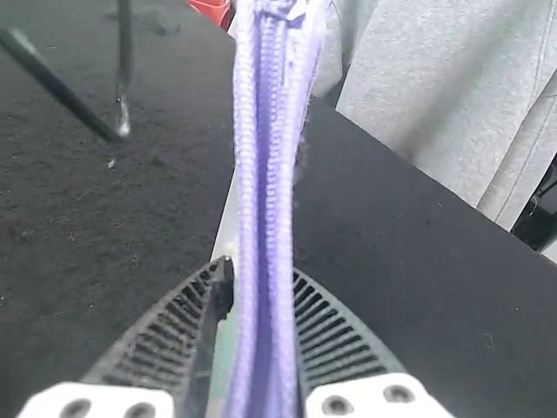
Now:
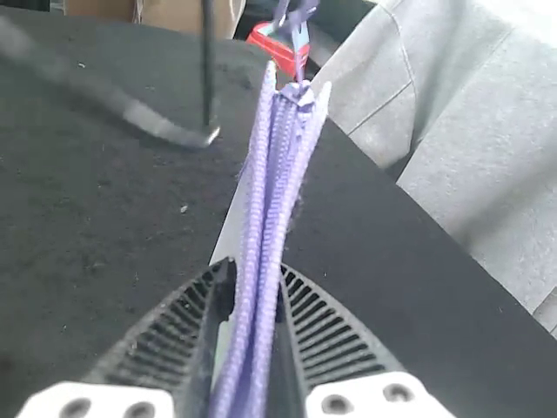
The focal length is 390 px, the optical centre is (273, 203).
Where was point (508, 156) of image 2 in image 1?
[434, 60]
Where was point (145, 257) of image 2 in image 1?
[77, 218]
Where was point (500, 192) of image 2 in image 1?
[432, 99]
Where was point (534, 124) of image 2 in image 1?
[453, 23]
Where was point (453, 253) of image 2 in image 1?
[393, 163]
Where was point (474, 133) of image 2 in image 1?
[399, 44]
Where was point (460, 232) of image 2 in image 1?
[402, 146]
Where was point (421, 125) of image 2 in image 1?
[349, 46]
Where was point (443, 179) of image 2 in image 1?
[378, 97]
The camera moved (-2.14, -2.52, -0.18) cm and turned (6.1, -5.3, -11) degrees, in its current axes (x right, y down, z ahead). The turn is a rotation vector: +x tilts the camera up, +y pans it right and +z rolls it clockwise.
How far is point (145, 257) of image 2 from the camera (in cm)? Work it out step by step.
In image 1: (77, 218)
Lens distortion: small
With the camera's turn undone = (77, 218) rotated by (-6.1, 5.3, 11) degrees = (116, 225)
Disparity in y = 225 − 257 = -32 px
Pixels from centre = 225 − 203 = 22 px
Depth = (focal length × move down − pixels from centre × move ahead) ÷ disparity = (390 × (-2.52) − 22 × (-0.18)) ÷ (-32) = (-982.8 − (-3.96)) ÷ (-32) = -978.84 ÷ (-32) = 30.6 cm
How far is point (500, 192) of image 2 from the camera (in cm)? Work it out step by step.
In image 1: (432, 99)
Lens distortion: small
With the camera's turn undone = (432, 99) rotated by (-6.1, 5.3, 11) degrees = (486, 175)
Disparity in y = 175 − 192 = -17 px
Pixels from centre = 175 − 203 = -28 px
Depth = (focal length × move down − pixels from centre × move ahead) ÷ disparity = (390 × (-2.52) − (-28) × (-0.18)) ÷ (-17) = (-982.8 − 5.04) ÷ (-17) = -987.84 ÷ (-17) = 58.1 cm
